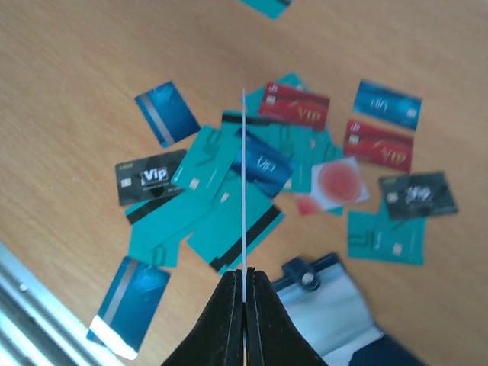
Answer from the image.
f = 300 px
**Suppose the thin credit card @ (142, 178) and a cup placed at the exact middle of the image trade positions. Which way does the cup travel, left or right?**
Left.

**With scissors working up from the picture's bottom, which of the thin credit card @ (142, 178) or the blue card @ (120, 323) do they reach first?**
The blue card.

